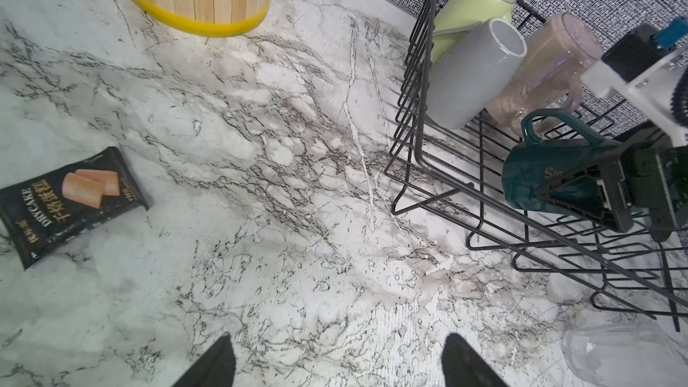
how far left or right do the fingers have to go to be in line with the black snack packet at (66,198)
In centimeters, please. No need to be exact. Tell me briefly.
Answer: Roughly 18 cm left.
Find the left/right offset of the dark teal mug at (547,168) relative to the tips of the gripper. In centimeters, please. No need to be exact. Tell me briefly.
Answer: For the dark teal mug at (547,168): 21 cm right.
is the pale pink mug at (547,68) on the gripper's right side
Answer yes or no.
Answer: Yes.
How far back from the lens is the black snack packet at (66,198) in centimeters? No need to be exact. Tell me briefly.
Answer: 18 cm from the camera.
From the fingertips, how far forward (along the gripper axis) is the dark teal mug at (547,168) in centimeters? No need to be exact. Tell me briefly.
Answer: 19 cm ahead.
